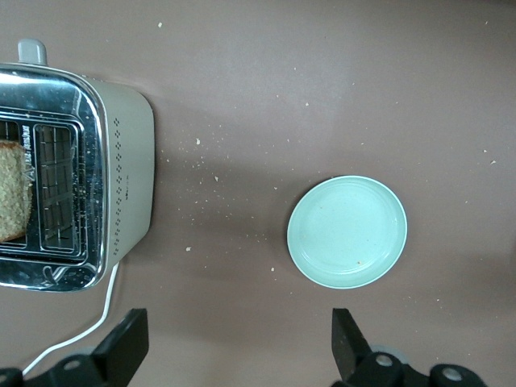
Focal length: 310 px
After mirroring the image left-to-right, is the toaster on the right or left side?
Answer: Right.
The toaster gets reached by a sideways scan starting at the image centre if the scan goes which way, right or left?
Answer: Left.
